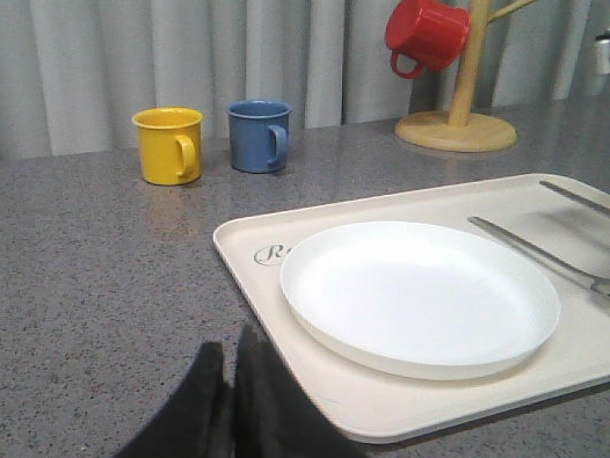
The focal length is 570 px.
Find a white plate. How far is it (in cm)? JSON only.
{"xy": [413, 289], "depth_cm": 42.1}
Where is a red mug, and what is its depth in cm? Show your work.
Pixel: (428, 35)
Endpoints: (384, 40), (466, 40)
Apparent span = 466 - 384 = 82 px
True span ≈ 9.3 cm
Distance from the camera = focal length * true span / apparent span = 570 * 9.3 / 82 = 64.6 cm
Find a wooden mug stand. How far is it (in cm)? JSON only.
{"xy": [460, 116], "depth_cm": 74.9}
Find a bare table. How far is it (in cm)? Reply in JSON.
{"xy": [41, 302], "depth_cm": 42.3}
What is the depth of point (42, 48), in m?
0.661
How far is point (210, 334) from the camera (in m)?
0.383
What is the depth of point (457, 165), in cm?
66.5
